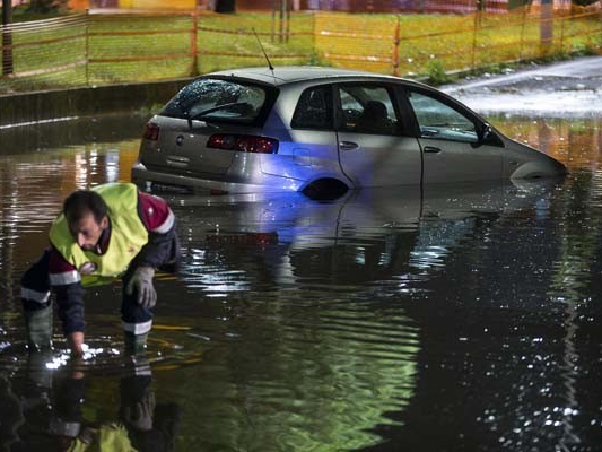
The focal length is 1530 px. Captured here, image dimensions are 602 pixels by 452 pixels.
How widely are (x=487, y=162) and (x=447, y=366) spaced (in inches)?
294

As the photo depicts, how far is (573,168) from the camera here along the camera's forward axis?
57.2 feet

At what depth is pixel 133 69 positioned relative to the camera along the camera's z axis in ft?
93.6

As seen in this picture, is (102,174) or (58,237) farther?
(102,174)

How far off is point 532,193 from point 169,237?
8183 mm

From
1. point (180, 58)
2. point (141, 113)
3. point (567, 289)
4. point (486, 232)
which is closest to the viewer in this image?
point (567, 289)

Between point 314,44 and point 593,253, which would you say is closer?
point 593,253

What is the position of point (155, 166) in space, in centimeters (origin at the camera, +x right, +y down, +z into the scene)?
(-131, -53, 1372)

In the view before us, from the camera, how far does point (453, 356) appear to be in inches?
323

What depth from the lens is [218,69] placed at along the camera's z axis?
29496 millimetres

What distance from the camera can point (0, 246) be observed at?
38.0 feet

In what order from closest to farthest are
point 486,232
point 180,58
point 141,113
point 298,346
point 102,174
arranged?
point 298,346, point 486,232, point 102,174, point 141,113, point 180,58

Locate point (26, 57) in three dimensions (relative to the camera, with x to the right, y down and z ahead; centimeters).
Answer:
(-493, -303, 2744)

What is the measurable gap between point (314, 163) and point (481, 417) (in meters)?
7.03

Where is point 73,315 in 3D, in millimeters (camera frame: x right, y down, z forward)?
(-1073, 424, 7220)

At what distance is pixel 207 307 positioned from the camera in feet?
30.7

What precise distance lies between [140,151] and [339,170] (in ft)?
6.02

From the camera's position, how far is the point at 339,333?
28.5ft

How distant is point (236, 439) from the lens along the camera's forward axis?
6.53 m

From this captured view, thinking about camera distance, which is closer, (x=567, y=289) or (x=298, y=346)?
(x=298, y=346)

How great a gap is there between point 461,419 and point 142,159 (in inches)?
294

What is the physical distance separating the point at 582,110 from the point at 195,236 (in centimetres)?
1546

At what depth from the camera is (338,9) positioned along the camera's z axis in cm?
5188
